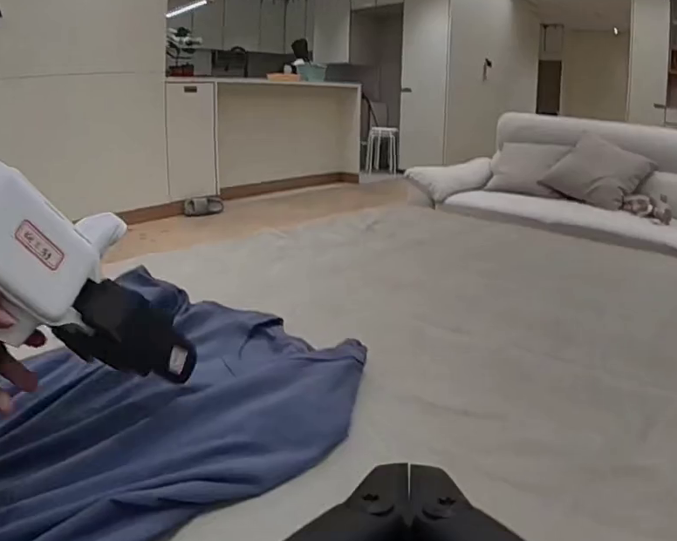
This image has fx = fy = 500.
Question: In this image, which is closer: the spot at (623, 350) or the spot at (31, 169)?
Answer: spot at (623, 350)

Question: In this image, which is closer: the spot at (536, 6) or the spot at (208, 521)?
Answer: spot at (208, 521)

Question: In this image, which is closer: the spot at (231, 492) or the spot at (676, 229)?
Answer: spot at (231, 492)

Question: Find the distance between the spot at (31, 169) and the spot at (536, 6). Answer in mm. No need to be exact. Digits only.
Answer: 6193

Question: camera to the spot at (94, 238) distance pls
Answer in mm. No need to be exact. Digits only.
Answer: 344

Question: Based on this photo, what's the distance between the spot at (231, 492) and the spot at (676, 229)? Answer in mm. No need to be exact. Digits only.
Answer: 1978

Question: How far is the spot at (623, 350) away from the spot at (94, 238)? Answer in mm. No need to be exact. Digits only.
Answer: 541

